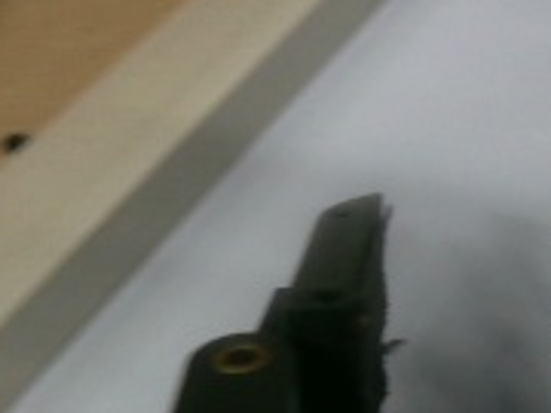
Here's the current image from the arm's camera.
* **true distance pixel <234, 359> to pixel <479, 142>:** 9 cm.
* **depth of pixel <497, 102>:** 15 cm.
* **larger camera distance pixel <313, 331> or pixel <472, 301>:** Pixel <472, 301>.
* **pixel <234, 359> range from camera:** 7 cm.
